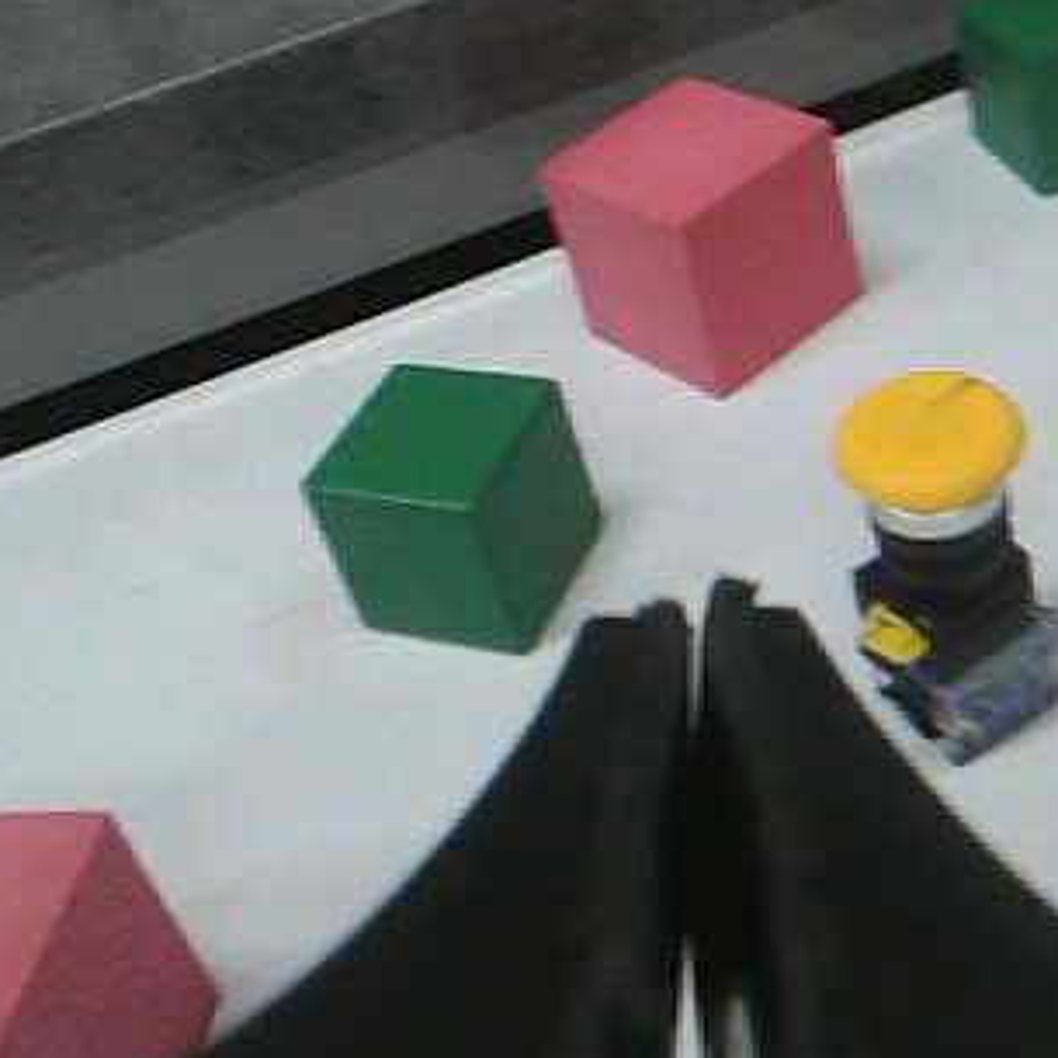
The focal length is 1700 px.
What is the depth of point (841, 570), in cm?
41.6
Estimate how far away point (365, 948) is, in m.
0.075
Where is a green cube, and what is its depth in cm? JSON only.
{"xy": [452, 494], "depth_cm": 39.3}
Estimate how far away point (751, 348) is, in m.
0.479
